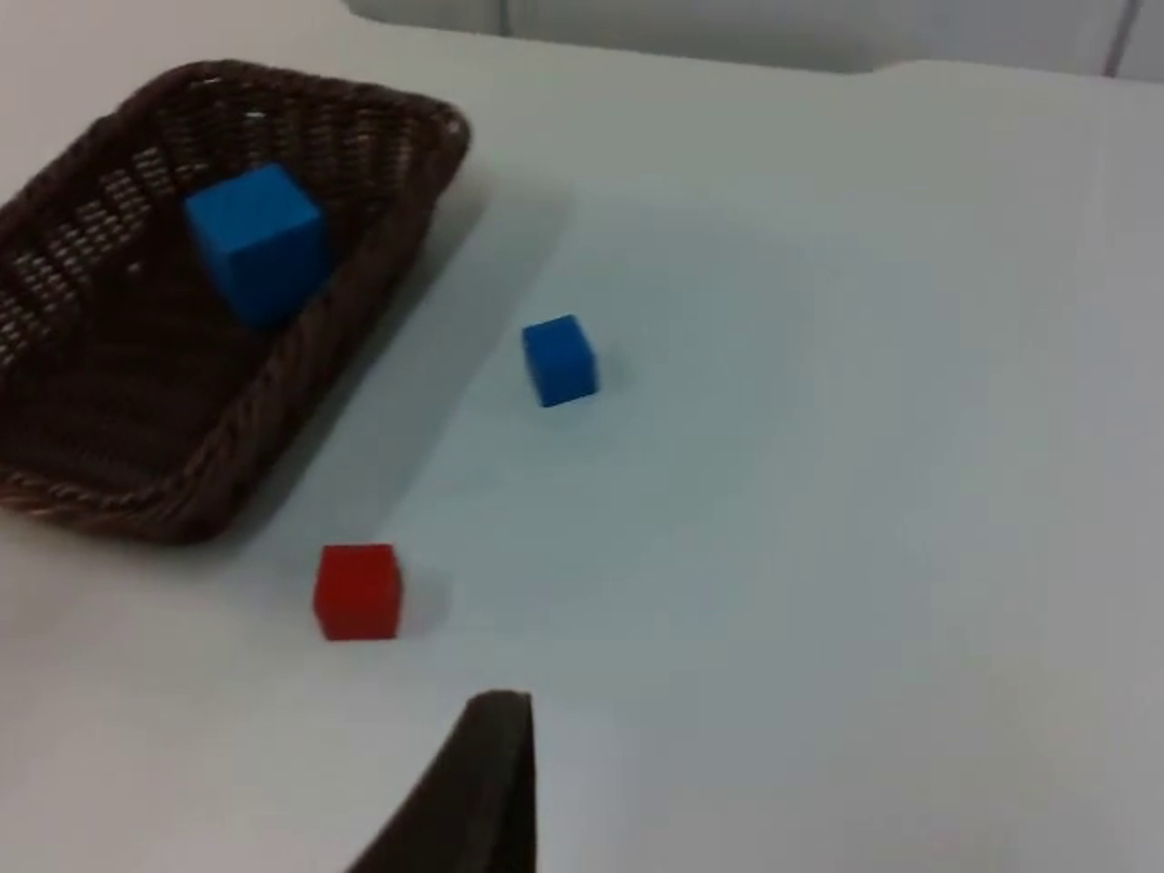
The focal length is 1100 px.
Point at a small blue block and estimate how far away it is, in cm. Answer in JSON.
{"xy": [559, 357], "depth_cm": 52.2}
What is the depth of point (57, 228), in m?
0.564
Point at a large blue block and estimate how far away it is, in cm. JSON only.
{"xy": [260, 240], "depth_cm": 53.0}
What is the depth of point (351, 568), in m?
0.446
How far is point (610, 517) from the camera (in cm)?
49.2
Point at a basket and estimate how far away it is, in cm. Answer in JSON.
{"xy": [290, 80], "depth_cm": 61.7}
